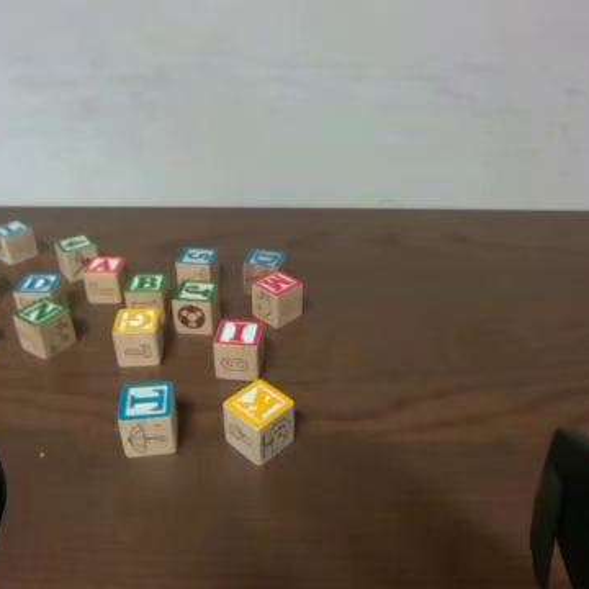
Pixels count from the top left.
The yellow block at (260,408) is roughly 1.7 inches across.
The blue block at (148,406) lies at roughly 12.0 inches from the camera.
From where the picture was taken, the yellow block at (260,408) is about 11.9 inches away.
